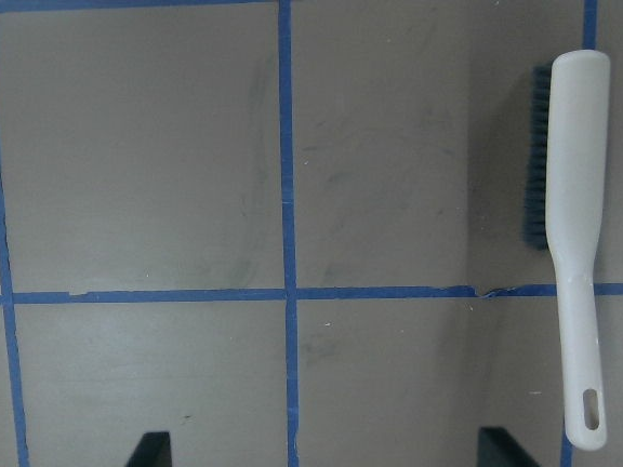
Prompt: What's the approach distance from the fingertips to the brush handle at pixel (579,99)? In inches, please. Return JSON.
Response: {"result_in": 7.8}

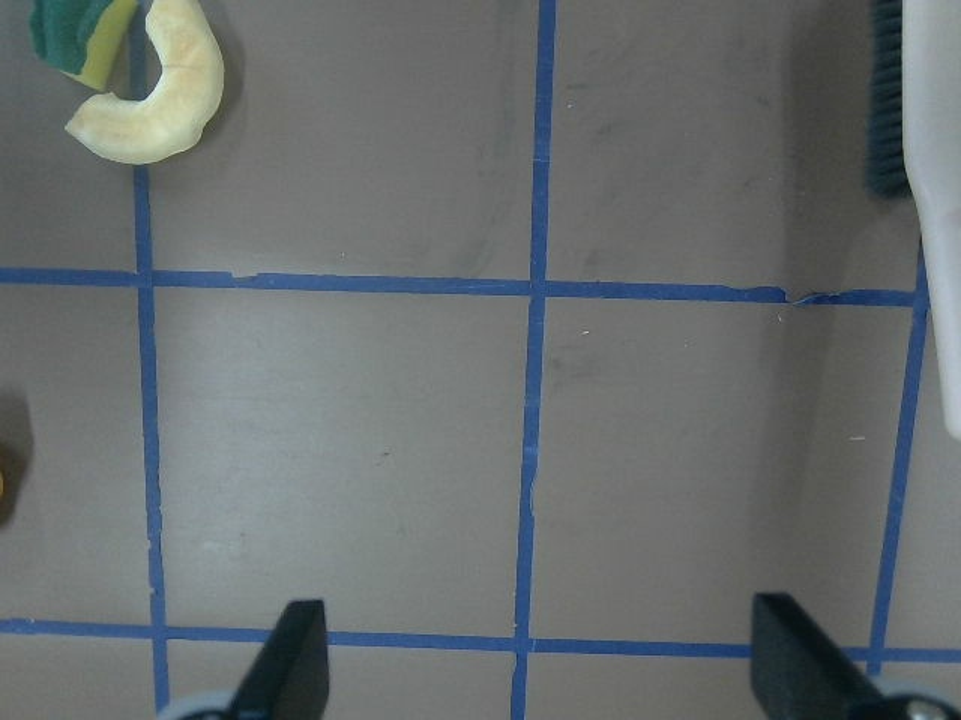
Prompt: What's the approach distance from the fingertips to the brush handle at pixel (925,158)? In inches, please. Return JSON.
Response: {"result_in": 8.6}

